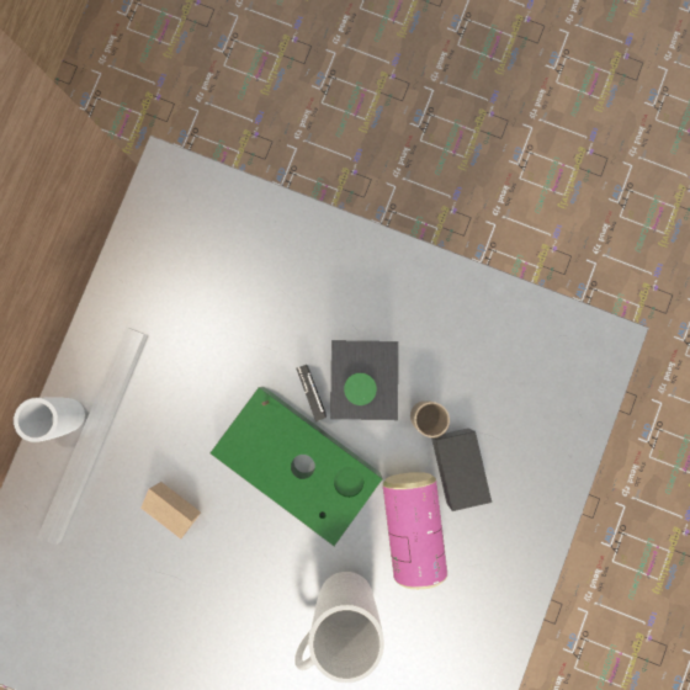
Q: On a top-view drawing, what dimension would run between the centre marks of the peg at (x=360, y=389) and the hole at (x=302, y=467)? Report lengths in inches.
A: 4.6
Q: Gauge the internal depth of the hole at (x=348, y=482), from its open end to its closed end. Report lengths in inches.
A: 0.3
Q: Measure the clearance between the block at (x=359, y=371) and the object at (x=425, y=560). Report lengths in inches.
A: 3.0
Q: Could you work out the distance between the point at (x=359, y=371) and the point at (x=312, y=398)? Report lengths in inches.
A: 3.1
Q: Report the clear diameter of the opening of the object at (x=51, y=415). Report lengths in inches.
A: 1.6
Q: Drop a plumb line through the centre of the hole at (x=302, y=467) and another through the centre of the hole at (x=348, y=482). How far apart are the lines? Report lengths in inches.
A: 2.3
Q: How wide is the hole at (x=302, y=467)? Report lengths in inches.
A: 1.2
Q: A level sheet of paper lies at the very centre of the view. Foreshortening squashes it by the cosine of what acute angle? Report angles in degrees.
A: 3
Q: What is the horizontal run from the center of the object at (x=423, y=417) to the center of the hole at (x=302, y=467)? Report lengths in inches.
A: 6.5
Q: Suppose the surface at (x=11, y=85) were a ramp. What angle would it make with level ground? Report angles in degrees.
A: 90
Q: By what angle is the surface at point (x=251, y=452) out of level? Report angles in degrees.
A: 0
